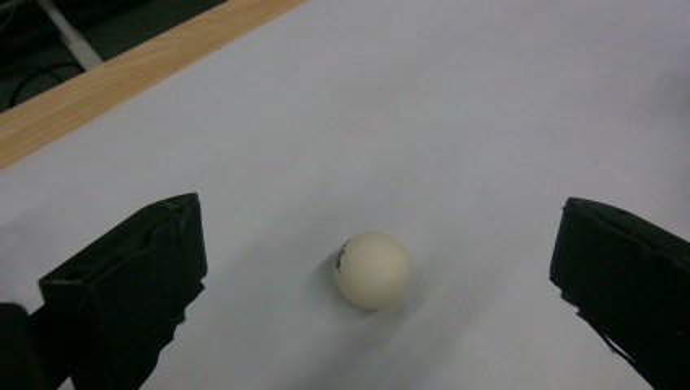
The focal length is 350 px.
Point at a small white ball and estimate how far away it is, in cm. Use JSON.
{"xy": [371, 270], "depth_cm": 16.9}
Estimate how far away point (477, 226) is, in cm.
21.7
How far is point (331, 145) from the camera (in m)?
0.254
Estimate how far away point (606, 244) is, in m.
0.070
